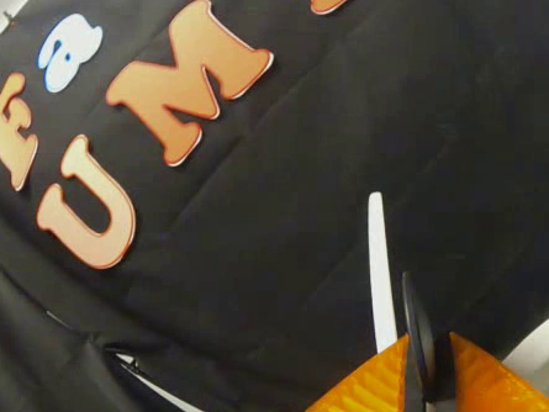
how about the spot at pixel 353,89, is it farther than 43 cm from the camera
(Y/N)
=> Y
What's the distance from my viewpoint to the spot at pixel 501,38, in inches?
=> 34.0 in
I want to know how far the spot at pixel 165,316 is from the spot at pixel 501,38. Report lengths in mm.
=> 1276 mm
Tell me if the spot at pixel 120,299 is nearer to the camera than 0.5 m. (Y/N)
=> N
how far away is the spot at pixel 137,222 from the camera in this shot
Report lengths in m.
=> 1.073 m
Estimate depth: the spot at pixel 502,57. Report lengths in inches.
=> 34.3 in
